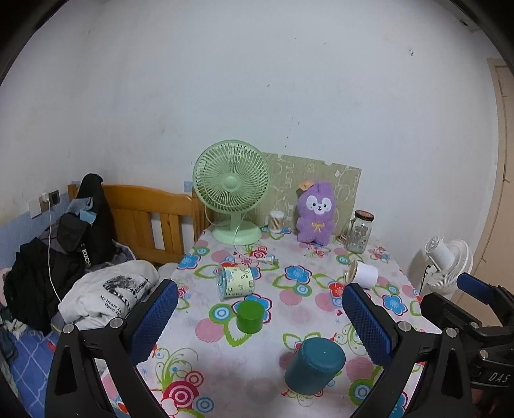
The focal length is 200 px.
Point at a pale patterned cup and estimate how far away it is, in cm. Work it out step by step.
Position in the image: (235, 283)
Edge pixels: (231, 263), (238, 297)
Apparent size = sqrt((238 - 231)**2 + (297 - 263)**2) = 35 px
Physical size ~ 7.5 cm
Distance from the camera = focal length * physical size / apparent size = 200 * 7.5 / 35 = 42.9 cm
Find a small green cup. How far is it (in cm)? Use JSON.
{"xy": [250, 317], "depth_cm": 32.2}
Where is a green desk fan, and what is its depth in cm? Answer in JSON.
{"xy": [232, 190], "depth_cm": 52.5}
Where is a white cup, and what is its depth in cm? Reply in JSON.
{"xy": [363, 274], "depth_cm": 44.1}
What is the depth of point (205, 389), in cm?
21.5
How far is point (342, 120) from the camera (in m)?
0.606
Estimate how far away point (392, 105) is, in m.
0.546
